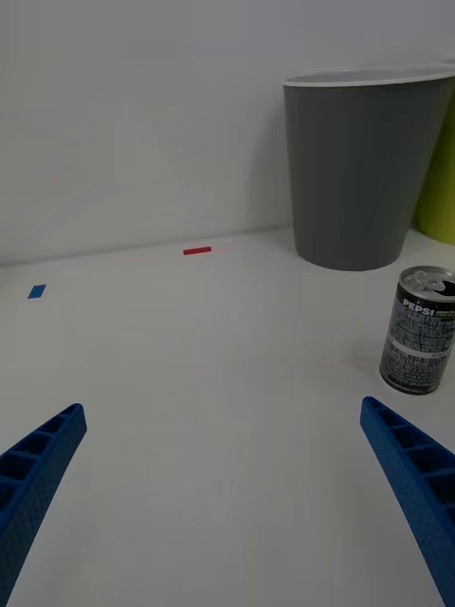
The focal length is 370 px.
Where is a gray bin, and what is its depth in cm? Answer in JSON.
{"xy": [365, 165], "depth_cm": 42.2}
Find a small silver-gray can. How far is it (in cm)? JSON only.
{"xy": [419, 330], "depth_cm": 29.1}
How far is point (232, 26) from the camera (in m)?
0.478
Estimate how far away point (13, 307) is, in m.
0.497
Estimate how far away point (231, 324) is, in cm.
42.8
